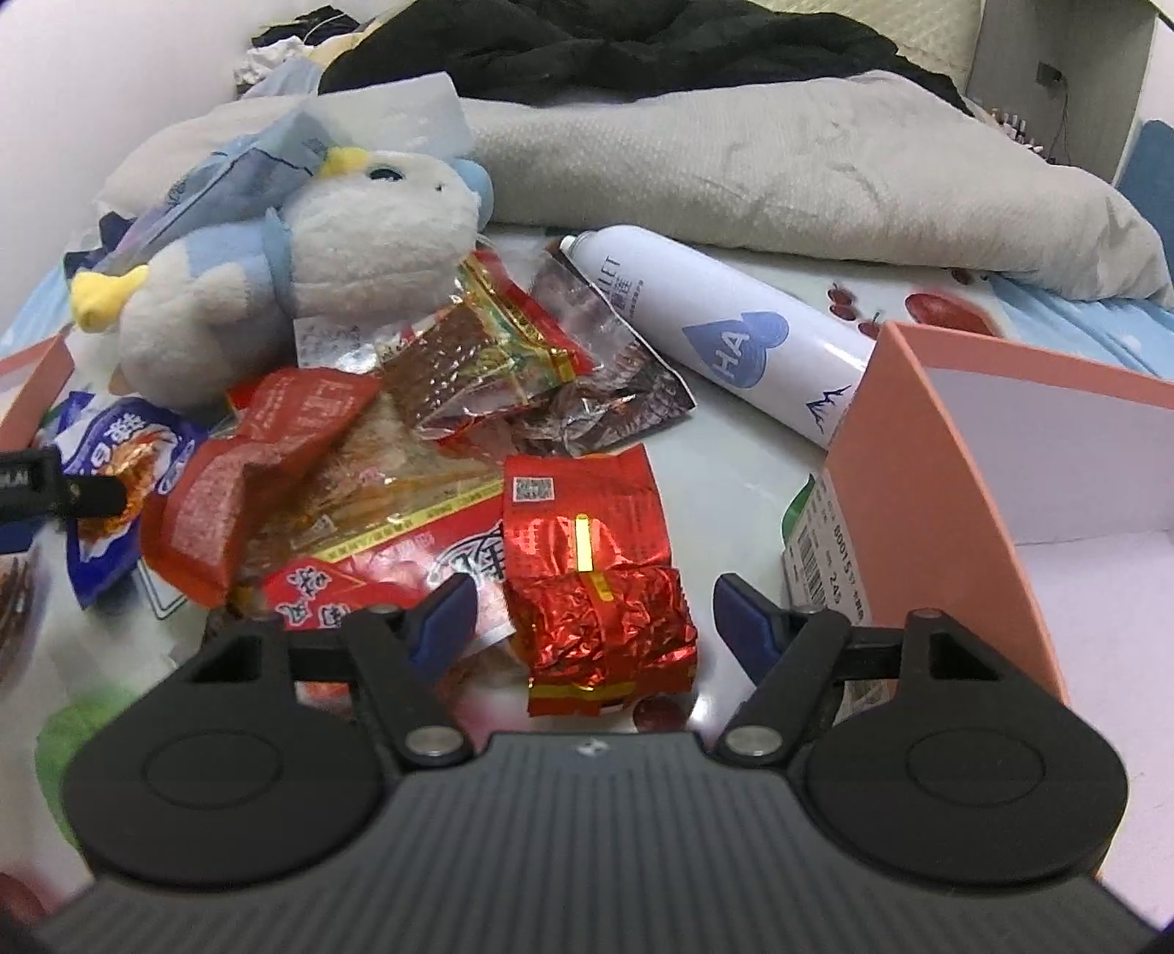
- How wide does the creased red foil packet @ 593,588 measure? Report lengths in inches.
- 2.1 in
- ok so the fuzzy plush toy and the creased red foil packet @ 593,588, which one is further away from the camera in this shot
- The fuzzy plush toy
